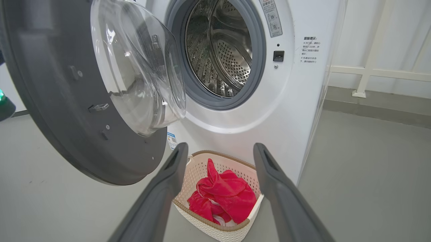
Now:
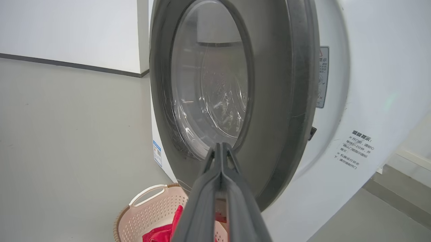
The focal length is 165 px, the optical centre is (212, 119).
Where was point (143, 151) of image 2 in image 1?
hidden
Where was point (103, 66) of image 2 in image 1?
hidden
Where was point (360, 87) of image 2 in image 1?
[296, 7]
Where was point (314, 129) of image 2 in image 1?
[282, 51]
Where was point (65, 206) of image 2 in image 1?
[114, 205]
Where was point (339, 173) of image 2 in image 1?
[307, 71]
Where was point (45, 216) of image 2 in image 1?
[100, 216]
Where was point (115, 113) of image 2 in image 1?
hidden
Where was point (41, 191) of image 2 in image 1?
[88, 201]
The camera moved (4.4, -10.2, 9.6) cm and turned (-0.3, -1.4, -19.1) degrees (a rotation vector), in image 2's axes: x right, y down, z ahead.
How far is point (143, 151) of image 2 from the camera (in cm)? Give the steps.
Match in image 1: hidden, so can't triangulate
Estimated depth ≈ 79.0 cm
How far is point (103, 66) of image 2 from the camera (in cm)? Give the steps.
Match in image 1: hidden, so can't triangulate
Estimated depth ≈ 137.4 cm
